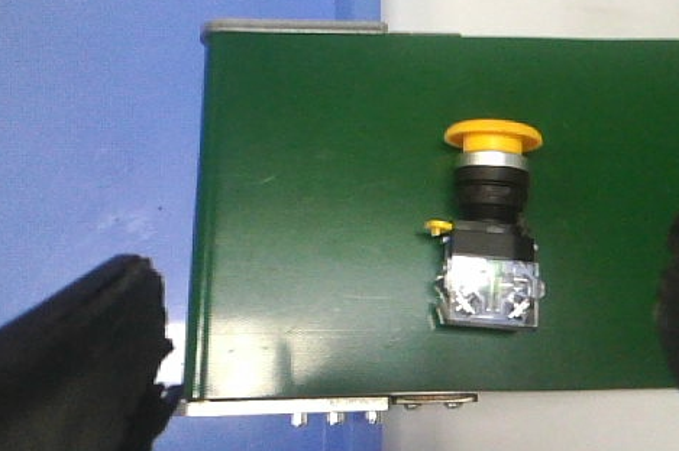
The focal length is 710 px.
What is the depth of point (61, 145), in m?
0.349
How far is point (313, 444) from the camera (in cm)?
32.0
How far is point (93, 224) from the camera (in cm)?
33.9
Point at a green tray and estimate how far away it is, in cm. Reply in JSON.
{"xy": [327, 165], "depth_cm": 29.1}
